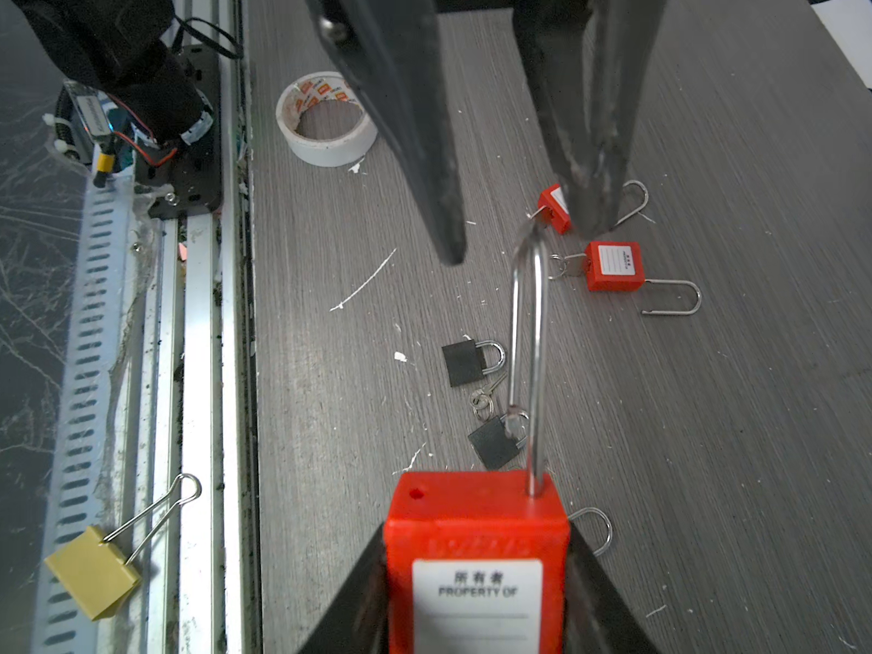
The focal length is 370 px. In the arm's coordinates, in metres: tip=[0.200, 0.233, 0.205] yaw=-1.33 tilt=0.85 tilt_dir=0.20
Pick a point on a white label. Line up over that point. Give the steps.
White label: pixel (475, 600)
Going straight down, the gripper lands at: (472, 539)
Offset right in the image ≈ 0.000 m
Offset up in the image ≈ -0.008 m
Image right, in the arm's axes = (cos(yaw), sin(yaw)) = (cos(-1.33), sin(-1.33)) = (0.238, -0.971)
Image up, in the arm's axes = (-sin(yaw), cos(yaw)) = (0.971, 0.238)
Move = offset right × image right + offset up × image up = 0.000 × (0.238, -0.971) + (-0.008) × (0.971, 0.238) = (-0.008, -0.002) m
Target = tip + move = (0.200, 0.233) + (-0.008, -0.002) = (0.192, 0.231) m
Distance to move = √((-0.008)² + (-0.002)²) = 0.008 m
Lined up already (within 0.02 m)? 0.008 < 0.02, so yes
